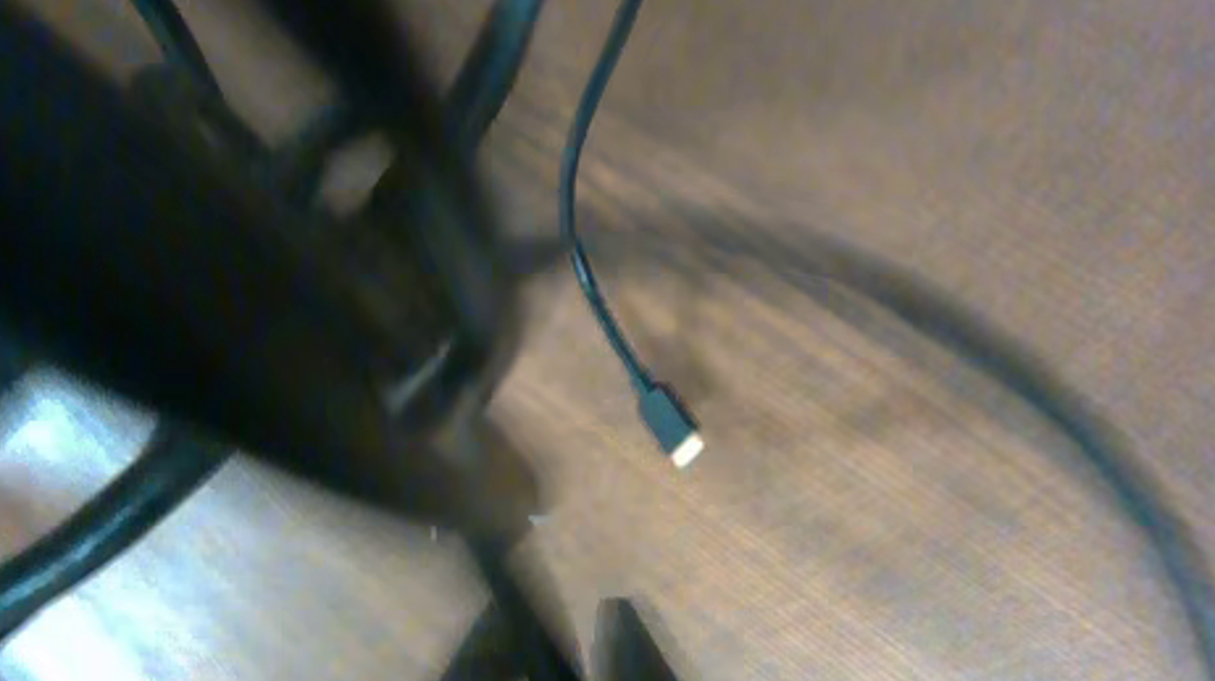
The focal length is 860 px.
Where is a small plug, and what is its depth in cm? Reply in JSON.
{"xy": [666, 416], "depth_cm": 31.0}
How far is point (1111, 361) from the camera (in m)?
0.272
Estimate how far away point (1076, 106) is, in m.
0.290
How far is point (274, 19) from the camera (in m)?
0.403
